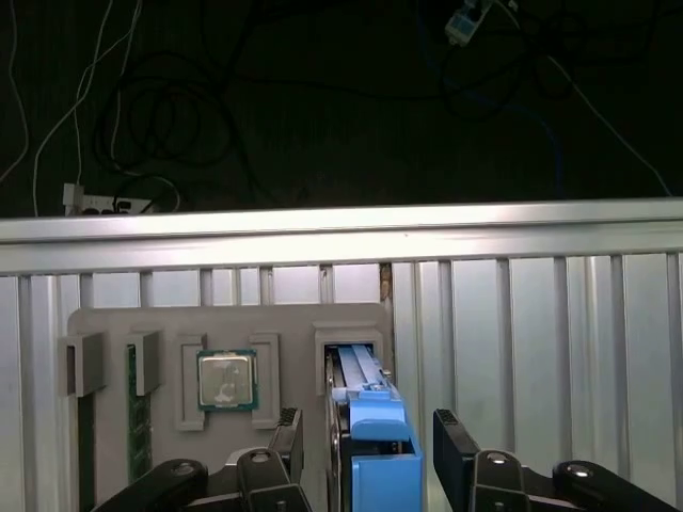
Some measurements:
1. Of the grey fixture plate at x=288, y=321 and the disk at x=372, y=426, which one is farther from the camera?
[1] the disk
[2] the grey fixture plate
2
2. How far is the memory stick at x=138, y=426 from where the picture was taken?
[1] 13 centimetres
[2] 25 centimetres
2
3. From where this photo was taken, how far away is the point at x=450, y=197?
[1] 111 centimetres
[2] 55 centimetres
1
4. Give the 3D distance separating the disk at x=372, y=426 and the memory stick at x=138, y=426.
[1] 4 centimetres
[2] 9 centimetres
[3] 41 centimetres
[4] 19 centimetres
4
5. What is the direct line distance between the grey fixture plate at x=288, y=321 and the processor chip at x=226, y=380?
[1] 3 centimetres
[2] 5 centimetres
2
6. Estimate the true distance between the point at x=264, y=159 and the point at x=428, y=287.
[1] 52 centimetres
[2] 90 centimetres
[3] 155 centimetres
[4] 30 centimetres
2
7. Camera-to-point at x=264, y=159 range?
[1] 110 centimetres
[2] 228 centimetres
1
